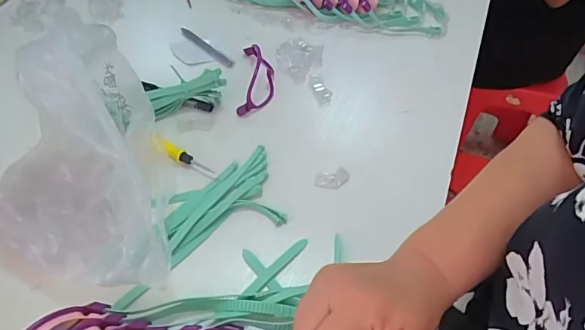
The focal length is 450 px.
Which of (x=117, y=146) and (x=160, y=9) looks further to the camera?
(x=160, y=9)

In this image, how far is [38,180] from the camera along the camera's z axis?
528 mm

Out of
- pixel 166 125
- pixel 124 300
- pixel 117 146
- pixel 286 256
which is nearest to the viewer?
pixel 117 146

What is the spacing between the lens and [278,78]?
29.50 inches

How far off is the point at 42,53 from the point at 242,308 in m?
0.349

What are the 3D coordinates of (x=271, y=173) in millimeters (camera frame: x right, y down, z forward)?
(-29, 11, 626)

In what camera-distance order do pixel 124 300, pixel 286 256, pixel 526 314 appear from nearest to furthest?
pixel 526 314 < pixel 124 300 < pixel 286 256

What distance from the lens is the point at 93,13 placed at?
86.2cm

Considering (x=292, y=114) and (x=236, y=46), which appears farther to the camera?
(x=236, y=46)

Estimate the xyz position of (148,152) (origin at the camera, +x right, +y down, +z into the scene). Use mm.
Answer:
(-190, -16, 596)

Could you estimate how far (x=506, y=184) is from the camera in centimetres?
36.1

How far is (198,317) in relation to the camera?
47.7 centimetres

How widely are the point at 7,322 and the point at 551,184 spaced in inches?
21.63

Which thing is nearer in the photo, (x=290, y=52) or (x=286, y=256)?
(x=286, y=256)

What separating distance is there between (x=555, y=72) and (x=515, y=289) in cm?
107.6

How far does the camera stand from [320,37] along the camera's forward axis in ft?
2.691

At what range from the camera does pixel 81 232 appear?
19.32 inches

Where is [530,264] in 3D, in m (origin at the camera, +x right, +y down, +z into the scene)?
(0.150, 0.063, 0.286)

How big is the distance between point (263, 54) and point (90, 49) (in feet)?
1.155

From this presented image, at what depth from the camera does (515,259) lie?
0.306m

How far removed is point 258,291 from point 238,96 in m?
0.319

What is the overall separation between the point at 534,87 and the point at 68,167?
1.163 metres

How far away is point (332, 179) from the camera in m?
0.619
